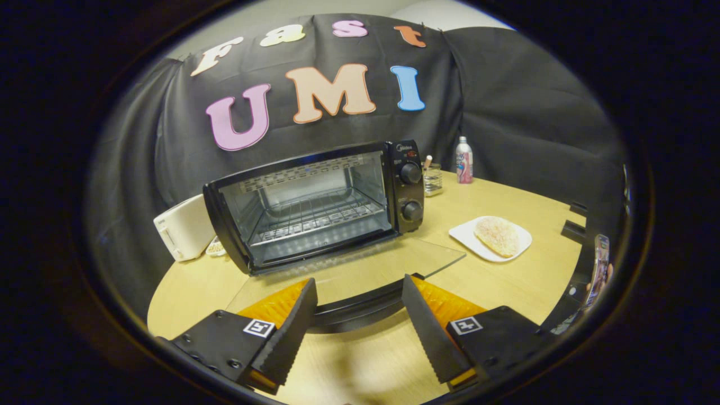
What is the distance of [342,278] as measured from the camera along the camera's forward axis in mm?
255

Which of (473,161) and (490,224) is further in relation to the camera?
(473,161)

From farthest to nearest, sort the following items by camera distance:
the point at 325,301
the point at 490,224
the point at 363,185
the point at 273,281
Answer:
1. the point at 363,185
2. the point at 490,224
3. the point at 273,281
4. the point at 325,301

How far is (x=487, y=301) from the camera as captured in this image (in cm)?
16.4

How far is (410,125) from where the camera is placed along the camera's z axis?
0.803 meters

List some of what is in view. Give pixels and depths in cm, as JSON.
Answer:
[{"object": "food", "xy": [496, 235], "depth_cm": 27.5}, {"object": "lowered oven door", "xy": [360, 265], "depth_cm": 28.3}, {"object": "round wooden worktop", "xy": [507, 281], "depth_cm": 18.3}]

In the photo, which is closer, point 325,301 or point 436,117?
point 325,301

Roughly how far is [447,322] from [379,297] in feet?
0.294

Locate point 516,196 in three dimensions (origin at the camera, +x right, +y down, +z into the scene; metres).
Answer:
(0.485, -0.051, 0.431)

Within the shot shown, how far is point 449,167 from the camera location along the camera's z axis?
999mm

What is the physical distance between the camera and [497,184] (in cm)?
55.9

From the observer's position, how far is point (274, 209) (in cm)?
46.1

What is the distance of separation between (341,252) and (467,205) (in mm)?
377

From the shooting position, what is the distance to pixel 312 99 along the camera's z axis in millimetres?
602

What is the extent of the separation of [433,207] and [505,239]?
24.0cm

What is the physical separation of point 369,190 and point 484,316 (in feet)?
1.183

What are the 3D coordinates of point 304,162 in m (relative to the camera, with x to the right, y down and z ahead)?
(-0.079, -0.073, 0.231)

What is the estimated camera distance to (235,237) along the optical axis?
219mm
